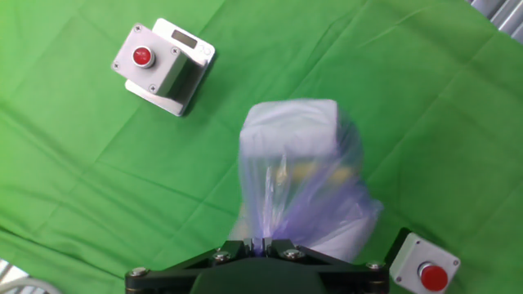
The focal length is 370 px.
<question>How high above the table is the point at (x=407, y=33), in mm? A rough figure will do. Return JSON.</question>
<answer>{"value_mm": 0}</answer>
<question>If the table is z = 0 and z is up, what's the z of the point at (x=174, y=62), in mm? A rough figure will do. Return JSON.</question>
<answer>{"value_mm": 92}</answer>
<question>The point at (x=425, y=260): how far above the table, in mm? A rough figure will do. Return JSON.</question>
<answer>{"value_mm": 61}</answer>
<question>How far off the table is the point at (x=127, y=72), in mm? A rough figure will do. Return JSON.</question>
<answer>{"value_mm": 97}</answer>
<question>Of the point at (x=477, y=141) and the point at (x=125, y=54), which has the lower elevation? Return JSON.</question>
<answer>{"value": "point at (x=477, y=141)"}</answer>
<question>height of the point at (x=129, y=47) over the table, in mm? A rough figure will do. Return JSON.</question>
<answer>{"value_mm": 95}</answer>
